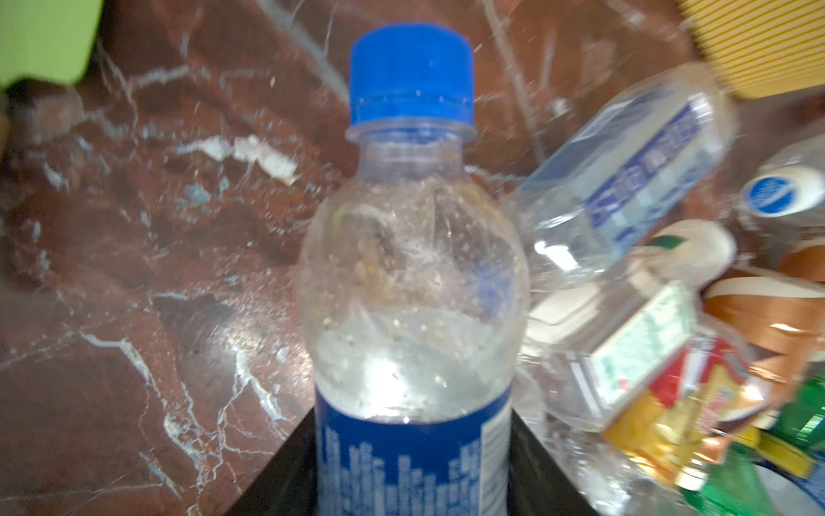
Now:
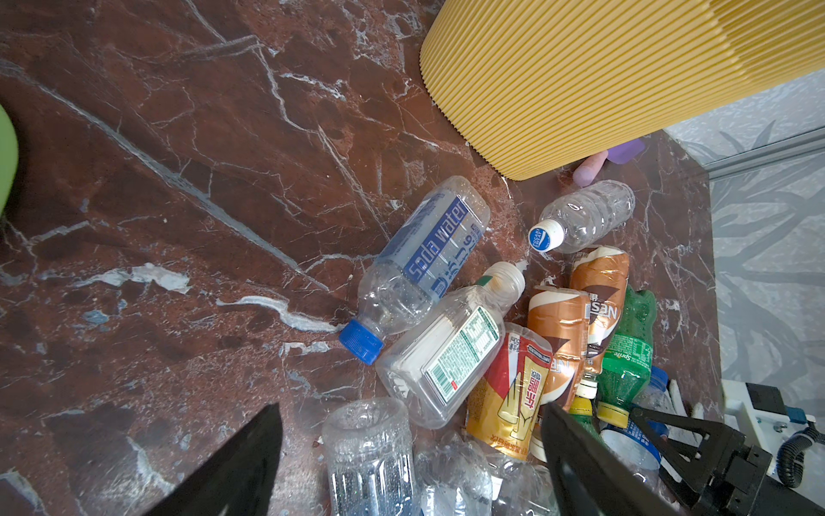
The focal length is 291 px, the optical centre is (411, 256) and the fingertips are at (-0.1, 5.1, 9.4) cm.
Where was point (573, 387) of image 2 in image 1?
[758, 414]
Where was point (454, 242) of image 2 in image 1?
[668, 175]
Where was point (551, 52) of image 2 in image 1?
out of view
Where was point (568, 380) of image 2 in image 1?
[756, 405]
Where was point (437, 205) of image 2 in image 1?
[653, 110]
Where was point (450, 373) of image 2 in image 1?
[621, 367]
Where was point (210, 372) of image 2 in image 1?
[312, 285]
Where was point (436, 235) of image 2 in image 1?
[642, 160]
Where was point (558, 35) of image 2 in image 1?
out of view
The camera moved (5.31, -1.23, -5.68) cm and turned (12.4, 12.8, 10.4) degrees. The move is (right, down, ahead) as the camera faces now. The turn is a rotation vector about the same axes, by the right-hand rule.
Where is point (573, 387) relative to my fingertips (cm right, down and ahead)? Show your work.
Same point in image 1: (758, 414)
Lens distortion: small
Without the rotation = (758, 414) rotated by (-12.4, -12.8, -10.4) degrees = (682, 403)
Shift in x = 682 - 573 = 109 px
Pixels from centre = 682 - 411 = 271 px
Depth = (focal length · move right - pixels from centre · move ahead) / shift = (291 · 5.31 - 271 · (-5.68)) / 109 = (1545.21 - (-1539.28)) / 109 = 3084.49 / 109 = 28.3 cm
Right of the camera ≈ 15.9 cm
Down from the camera ≈ 11.9 cm
Offset = (right, down, depth) - fingertips = (15.9, 11.9, 28.3) - (-0.1, 5.1, 9.4) = (16.0, 6.8, 18.9) cm
Between the fingers? no
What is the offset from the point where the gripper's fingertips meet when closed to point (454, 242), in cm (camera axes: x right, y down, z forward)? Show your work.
Same point in image 1: (668, 175)
Lens distortion: small
Without the rotation = (668, 175) rotated by (-12.4, -12.8, -10.4) degrees = (553, 215)
Shift in x = 553 - 454 = 99 px
Pixels from centre = 553 - 411 = 142 px
Depth = (focal length · move right - pixels from centre · move ahead) / shift = (291 · 5.31 - 142 · (-5.68)) / 99 = (1545.21 - (-806.56)) / 99 = 2351.77 / 99 = 23.8 cm
Right of the camera = (x - centre x) · depth / focal length = (454 - 411) · 23.8 / 291 = 3.5 cm
Down from the camera = (y - centre y) · depth / focal length = (242 - 256) · 23.8 / 291 = -1.1 cm
Offset = (right, down, depth) - fingertips = (3.5, -1.1, 23.8) - (-0.1, 5.1, 9.4) = (3.6, -6.2, 14.4) cm
Between the fingers? no
